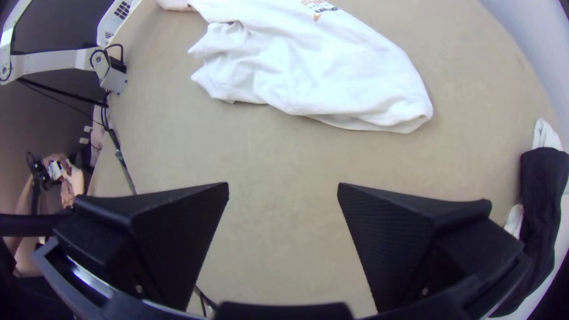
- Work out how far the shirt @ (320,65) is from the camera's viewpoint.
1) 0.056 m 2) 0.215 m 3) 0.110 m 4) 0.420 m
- 2
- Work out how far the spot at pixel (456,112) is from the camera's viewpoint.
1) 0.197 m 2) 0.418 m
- 1
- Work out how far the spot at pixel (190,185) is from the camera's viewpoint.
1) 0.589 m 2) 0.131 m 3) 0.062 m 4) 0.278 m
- 4
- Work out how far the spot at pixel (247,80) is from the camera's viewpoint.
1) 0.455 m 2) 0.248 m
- 2
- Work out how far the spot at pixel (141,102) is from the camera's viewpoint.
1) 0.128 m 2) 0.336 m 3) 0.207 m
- 2
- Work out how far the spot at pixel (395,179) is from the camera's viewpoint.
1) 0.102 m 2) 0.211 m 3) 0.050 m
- 2
